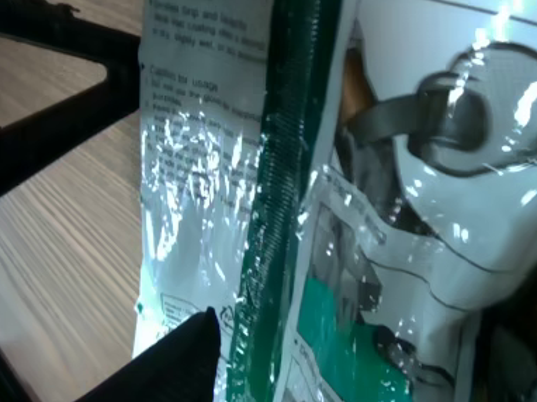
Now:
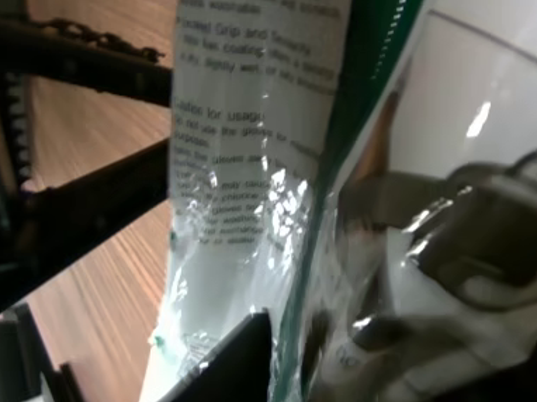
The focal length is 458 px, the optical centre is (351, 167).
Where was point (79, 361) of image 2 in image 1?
[10, 340]
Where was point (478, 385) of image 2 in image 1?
on the gripper
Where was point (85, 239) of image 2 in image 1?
[16, 175]
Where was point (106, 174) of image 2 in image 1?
[30, 120]
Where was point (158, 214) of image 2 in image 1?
[83, 172]
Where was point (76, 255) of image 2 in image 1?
[8, 189]
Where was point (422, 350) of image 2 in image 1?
moved
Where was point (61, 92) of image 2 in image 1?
out of view
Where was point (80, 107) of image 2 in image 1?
out of view
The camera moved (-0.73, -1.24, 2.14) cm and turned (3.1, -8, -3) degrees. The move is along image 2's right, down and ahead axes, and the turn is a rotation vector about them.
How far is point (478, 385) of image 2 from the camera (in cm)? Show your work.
In image 1: it moves with the camera, so can't triangulate
Estimated depth ≈ 6.4 cm
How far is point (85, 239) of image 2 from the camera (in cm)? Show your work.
In image 1: (16, 175)
Lens distortion: small
Without the rotation = (16, 175) rotated by (-3.1, 8, 3) degrees = (105, 184)
Parallax in y = 184 − 239 = -55 px
Pixels from centre = 184 − 167 = 17 px
Depth = (focal length × move down − pixels from centre × move ahead) / parallax = (458 × (-1.24) − 17 × 2.14) / (-55) = (-567.92 − 36.38) / (-55) = -604.3 / (-55) = 11.0 cm
